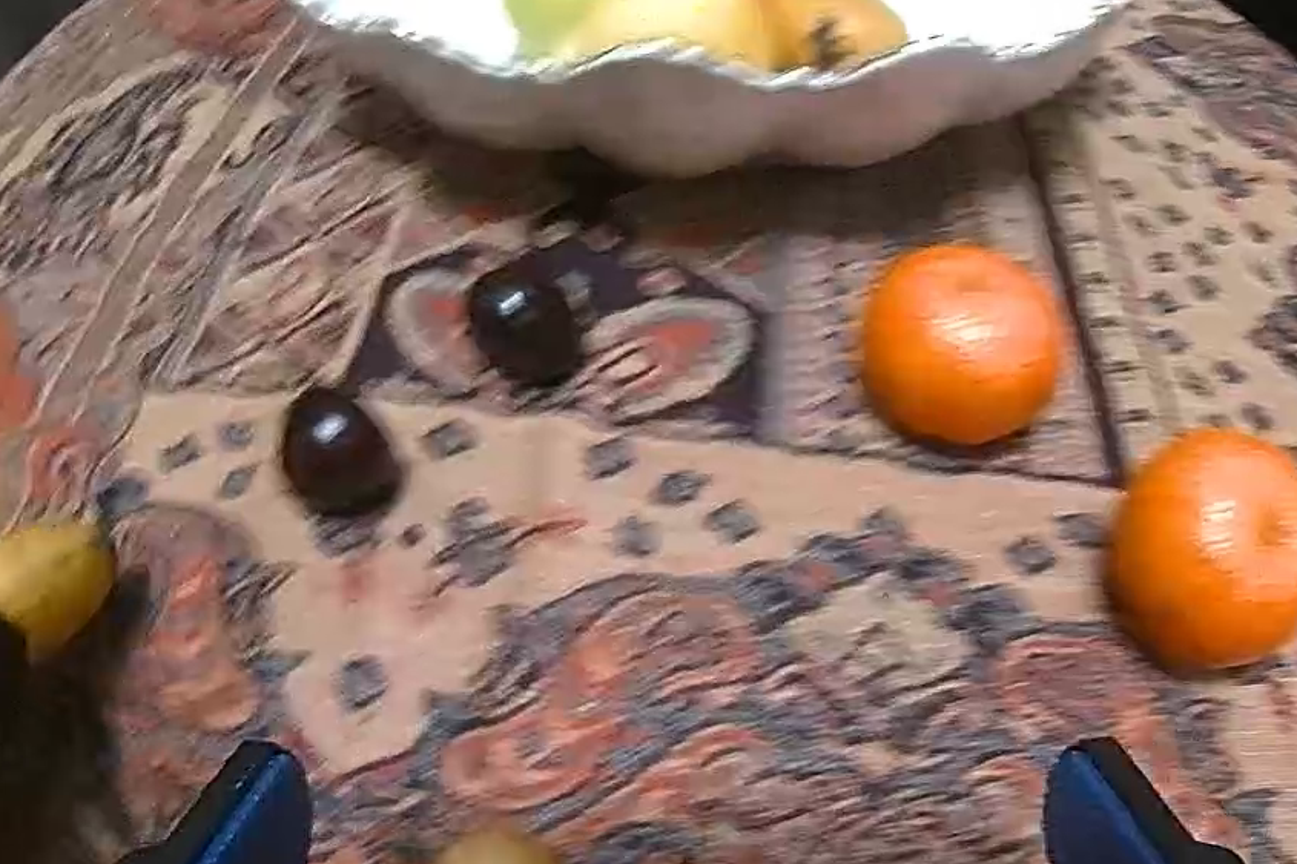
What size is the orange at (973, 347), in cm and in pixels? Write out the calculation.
True size ≈ 4.4 cm
Edges: (861, 325), (1060, 364)
Size in the image = √((1060 - 861)² + (364 - 325)²) = 203 px
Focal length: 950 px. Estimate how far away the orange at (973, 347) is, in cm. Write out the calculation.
Distance from the camera = focal length · true size / size in the image = 950 · 4.4 / 203 = 20.6 cm
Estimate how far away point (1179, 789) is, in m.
0.160
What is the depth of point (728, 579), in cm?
19.2
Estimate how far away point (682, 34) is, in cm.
22.4
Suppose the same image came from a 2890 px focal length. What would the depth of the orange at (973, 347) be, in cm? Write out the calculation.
Distance from the camera = focal length · true size / size in the image = 2890 · 4.4 / 203 = 62.6 cm
